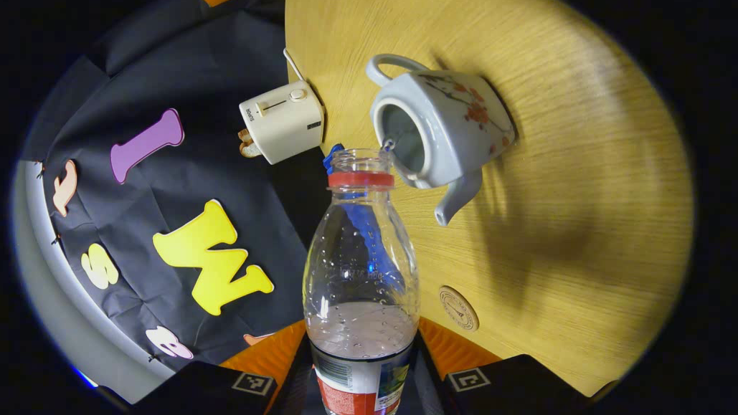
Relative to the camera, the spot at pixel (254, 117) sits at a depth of 17.2 inches.
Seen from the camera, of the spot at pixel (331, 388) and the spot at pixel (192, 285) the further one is the spot at pixel (192, 285).
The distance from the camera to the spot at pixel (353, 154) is 3.9 inches.
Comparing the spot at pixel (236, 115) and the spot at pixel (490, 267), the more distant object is the spot at pixel (236, 115).
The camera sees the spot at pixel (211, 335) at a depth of 21.2 inches.
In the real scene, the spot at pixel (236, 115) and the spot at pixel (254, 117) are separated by 5.3 inches, point to point.
